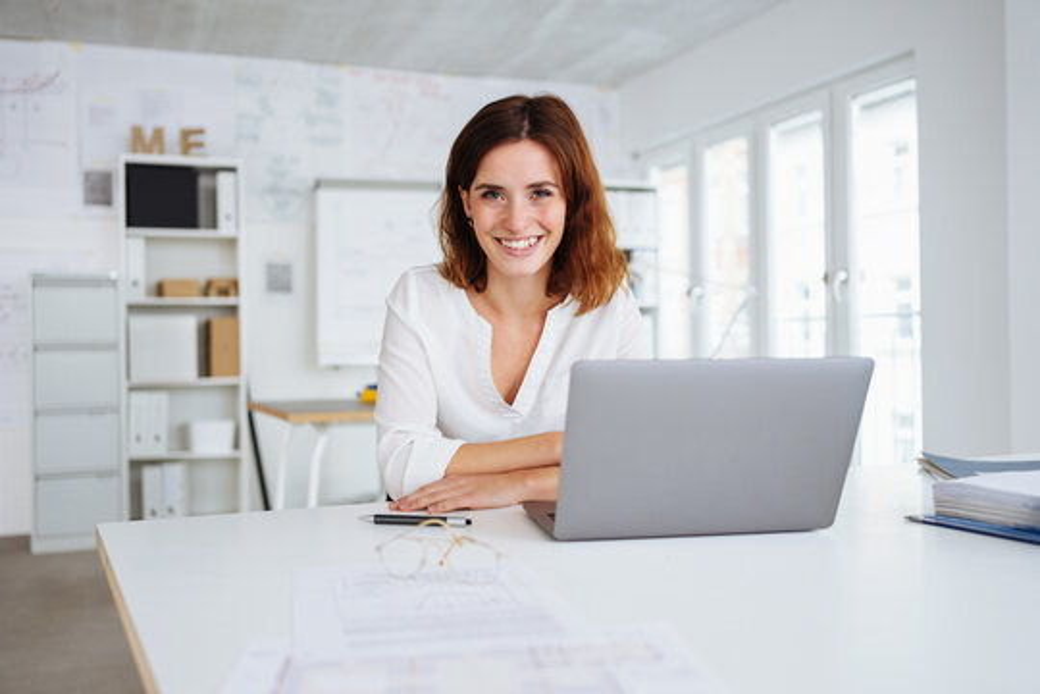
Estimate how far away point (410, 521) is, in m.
1.142
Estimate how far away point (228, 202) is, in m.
4.480
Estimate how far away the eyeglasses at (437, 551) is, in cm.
95.8
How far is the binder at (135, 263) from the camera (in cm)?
444.1
